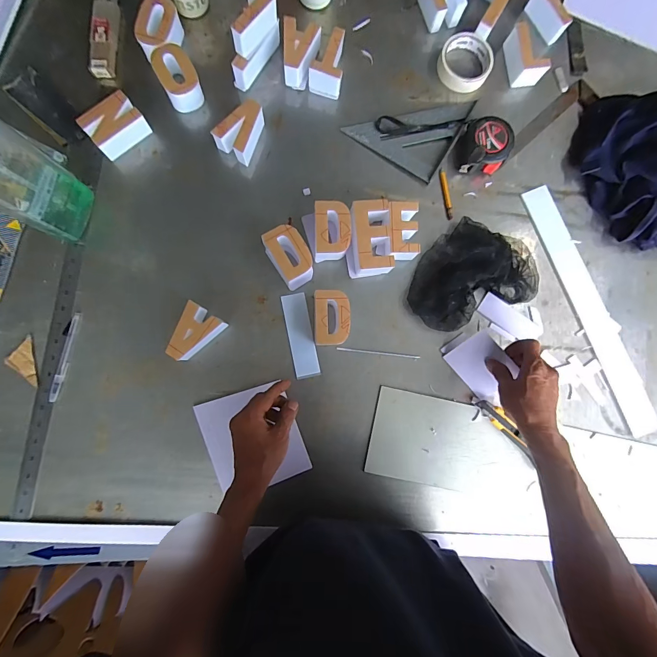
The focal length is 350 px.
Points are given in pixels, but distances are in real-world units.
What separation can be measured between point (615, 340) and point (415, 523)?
0.467 m

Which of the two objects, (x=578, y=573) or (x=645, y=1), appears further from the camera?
(x=645, y=1)

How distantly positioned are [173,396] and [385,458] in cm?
35.1

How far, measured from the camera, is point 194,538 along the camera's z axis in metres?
0.379

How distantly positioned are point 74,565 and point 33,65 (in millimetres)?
1402

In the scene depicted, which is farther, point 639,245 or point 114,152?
point 639,245

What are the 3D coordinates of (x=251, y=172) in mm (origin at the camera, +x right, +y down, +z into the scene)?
(-132, -267, 601)

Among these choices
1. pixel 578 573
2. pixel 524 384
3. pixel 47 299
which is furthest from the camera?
pixel 47 299

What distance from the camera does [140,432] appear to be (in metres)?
0.550

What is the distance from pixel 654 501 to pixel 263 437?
666mm

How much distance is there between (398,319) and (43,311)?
55.1 cm

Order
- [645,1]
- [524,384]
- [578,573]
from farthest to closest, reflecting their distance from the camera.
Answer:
[645,1], [524,384], [578,573]

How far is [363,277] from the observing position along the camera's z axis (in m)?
0.584

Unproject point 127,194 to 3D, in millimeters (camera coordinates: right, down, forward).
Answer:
(-326, -217, 570)

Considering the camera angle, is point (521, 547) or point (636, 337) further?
point (636, 337)

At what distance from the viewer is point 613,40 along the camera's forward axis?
25.31 inches

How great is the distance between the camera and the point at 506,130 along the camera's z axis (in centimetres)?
58.0

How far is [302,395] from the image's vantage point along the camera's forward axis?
1.830ft

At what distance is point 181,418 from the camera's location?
0.553 meters

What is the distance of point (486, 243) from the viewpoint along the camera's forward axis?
1.843ft

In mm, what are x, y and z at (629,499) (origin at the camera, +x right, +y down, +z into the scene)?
(502, 286, 586)

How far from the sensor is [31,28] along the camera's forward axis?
574mm

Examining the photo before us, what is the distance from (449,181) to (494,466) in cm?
48.6
